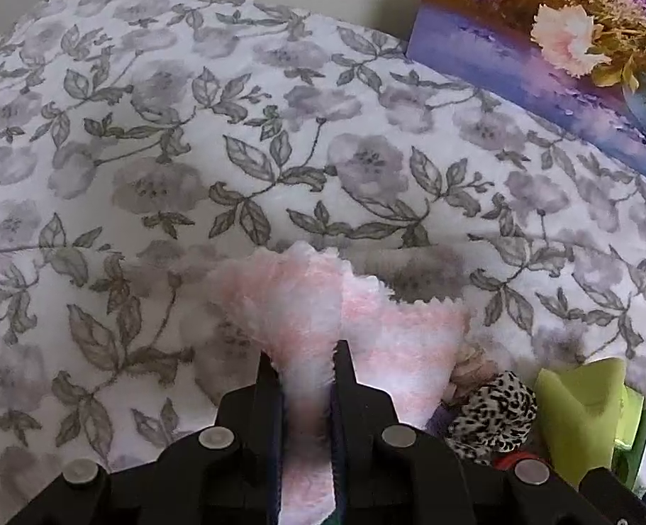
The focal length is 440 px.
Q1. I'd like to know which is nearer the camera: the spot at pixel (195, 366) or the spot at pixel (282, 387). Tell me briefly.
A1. The spot at pixel (282, 387) is nearer.

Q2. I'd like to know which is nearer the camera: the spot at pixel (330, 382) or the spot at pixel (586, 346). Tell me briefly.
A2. The spot at pixel (330, 382) is nearer.

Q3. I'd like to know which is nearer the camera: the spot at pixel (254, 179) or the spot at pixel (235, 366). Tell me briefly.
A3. The spot at pixel (235, 366) is nearer.

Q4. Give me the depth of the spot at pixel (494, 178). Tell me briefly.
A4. 36.1 cm from the camera.

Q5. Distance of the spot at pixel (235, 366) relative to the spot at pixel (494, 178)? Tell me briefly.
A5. I get 26.7 cm.

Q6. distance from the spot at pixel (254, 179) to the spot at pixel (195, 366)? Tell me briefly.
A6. Around 15.0 cm, point to point.

